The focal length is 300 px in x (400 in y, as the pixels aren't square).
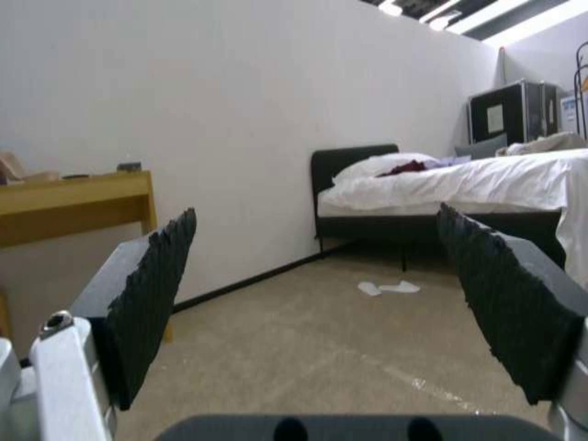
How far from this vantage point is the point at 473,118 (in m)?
4.830

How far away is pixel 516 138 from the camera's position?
169.76 inches

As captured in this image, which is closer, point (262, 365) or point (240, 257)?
point (262, 365)

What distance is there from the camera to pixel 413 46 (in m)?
4.029

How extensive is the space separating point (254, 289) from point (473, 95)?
4635 mm

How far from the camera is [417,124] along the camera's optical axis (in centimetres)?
405.5

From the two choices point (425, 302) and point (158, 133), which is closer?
point (425, 302)

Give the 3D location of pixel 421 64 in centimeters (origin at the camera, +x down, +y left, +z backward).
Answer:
(-162.6, -176.8, -413.2)

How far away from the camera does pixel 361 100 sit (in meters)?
3.422

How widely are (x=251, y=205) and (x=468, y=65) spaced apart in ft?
14.494

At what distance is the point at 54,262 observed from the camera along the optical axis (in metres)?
1.825

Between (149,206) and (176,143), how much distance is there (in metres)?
0.622

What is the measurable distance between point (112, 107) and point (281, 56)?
1.490 metres

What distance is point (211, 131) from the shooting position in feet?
7.876

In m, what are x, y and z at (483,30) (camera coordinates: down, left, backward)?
(-2.788, -3.706, -5.810)

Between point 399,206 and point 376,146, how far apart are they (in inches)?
56.65

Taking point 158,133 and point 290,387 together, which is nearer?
point 290,387

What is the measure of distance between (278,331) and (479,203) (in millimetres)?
1301

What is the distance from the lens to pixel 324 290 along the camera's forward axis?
2152 millimetres

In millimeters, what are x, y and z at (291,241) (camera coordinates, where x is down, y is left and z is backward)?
(151, 27, -2816)

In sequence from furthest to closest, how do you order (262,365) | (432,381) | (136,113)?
(136,113) > (262,365) > (432,381)

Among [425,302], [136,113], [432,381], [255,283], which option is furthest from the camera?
[255,283]

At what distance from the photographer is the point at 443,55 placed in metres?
4.453
